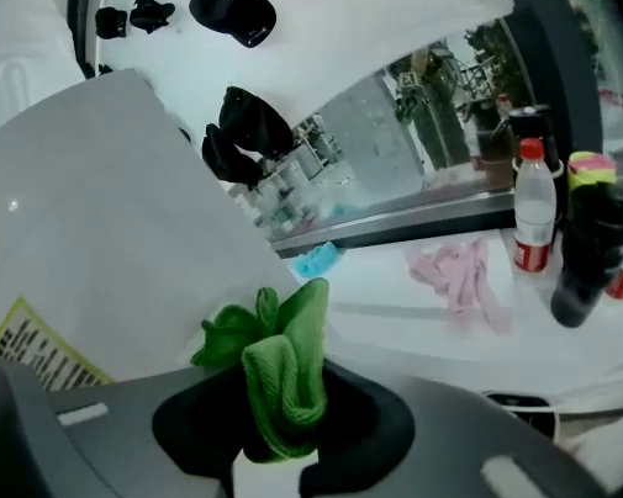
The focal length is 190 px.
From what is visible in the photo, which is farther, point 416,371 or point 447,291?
point 447,291

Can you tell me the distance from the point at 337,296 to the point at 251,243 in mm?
369

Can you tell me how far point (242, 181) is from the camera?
0.62 meters

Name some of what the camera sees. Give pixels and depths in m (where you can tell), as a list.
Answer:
- green cloth (284, 376): 0.078 m
- side label (33, 344)

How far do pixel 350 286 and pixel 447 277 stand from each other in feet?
0.70

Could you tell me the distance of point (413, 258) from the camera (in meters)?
0.40

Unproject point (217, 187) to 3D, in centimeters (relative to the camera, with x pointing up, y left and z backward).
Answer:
(4.1, 6.0, -10.9)

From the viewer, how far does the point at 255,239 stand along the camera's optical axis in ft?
0.42

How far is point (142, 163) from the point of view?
0.07 metres

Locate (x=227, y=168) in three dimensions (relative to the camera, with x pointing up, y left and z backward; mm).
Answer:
(272, 268, -549)

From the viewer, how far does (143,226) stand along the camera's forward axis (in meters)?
0.07

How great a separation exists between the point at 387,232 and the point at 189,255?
48.5 centimetres

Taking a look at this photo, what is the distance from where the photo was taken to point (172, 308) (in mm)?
78

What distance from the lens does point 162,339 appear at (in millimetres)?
70

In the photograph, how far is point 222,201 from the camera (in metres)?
0.11

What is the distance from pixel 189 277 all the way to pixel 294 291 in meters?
0.08

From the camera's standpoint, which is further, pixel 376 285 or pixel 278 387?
pixel 376 285

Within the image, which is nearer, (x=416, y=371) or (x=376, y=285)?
(x=416, y=371)
